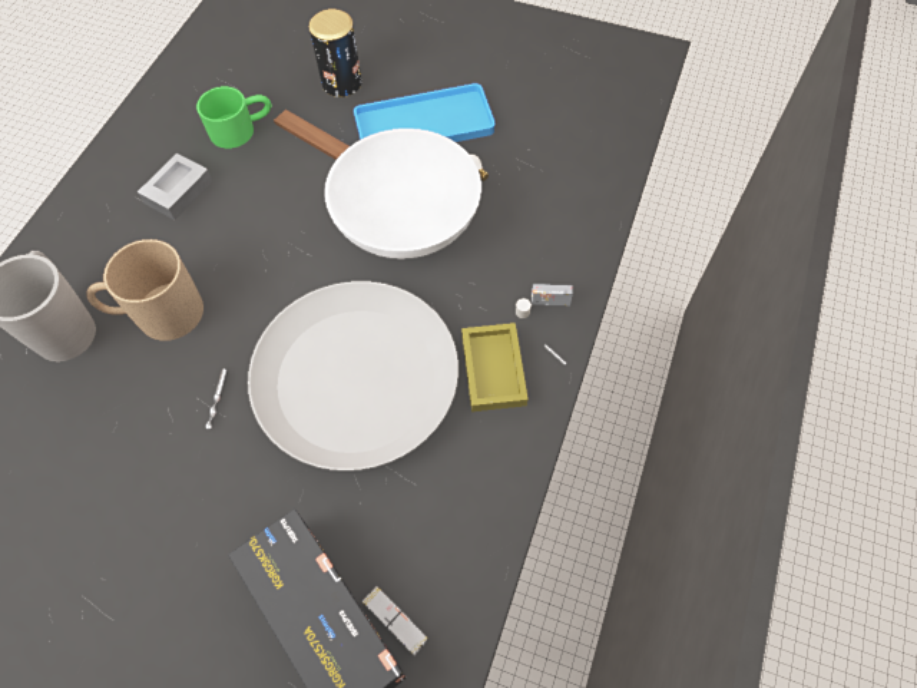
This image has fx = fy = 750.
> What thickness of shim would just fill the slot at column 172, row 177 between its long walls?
About 3.0 cm.
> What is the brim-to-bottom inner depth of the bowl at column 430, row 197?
About 6.3 cm.
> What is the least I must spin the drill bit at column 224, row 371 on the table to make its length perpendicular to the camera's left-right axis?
About 7°.
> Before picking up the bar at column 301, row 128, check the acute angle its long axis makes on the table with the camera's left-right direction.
About 36°.
